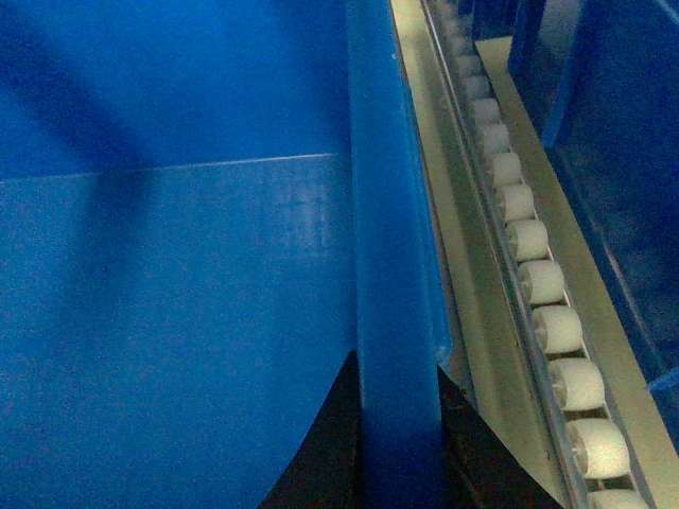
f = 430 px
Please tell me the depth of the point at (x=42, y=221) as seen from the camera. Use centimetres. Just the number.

31.2

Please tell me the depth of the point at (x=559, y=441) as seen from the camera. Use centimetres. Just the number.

24.5

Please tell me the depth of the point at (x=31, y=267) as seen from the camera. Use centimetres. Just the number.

29.7

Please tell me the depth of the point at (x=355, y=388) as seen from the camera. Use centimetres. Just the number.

8.1

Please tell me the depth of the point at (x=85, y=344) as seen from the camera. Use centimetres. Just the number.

26.7

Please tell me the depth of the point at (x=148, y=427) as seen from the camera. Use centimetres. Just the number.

23.0

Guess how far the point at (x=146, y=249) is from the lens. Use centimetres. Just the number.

29.3

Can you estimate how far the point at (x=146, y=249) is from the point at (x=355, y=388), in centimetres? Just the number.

25.6

